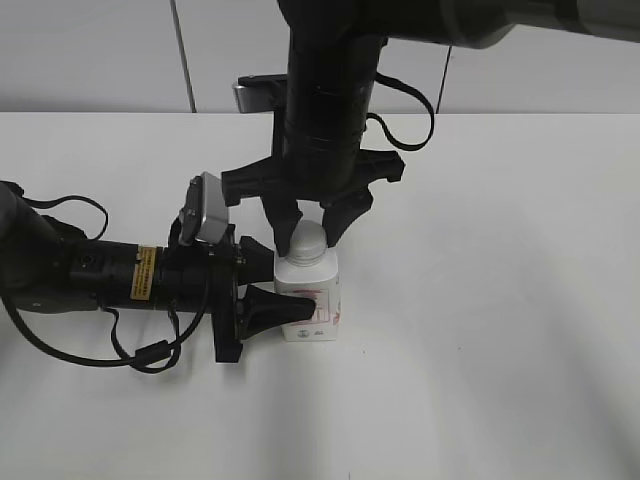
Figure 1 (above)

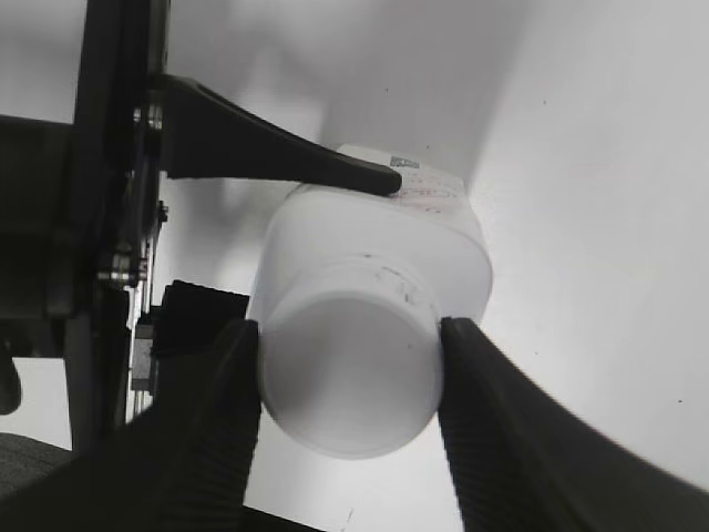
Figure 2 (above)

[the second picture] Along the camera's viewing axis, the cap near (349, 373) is 4.1 in out.
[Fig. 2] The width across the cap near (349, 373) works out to 1.4 in.
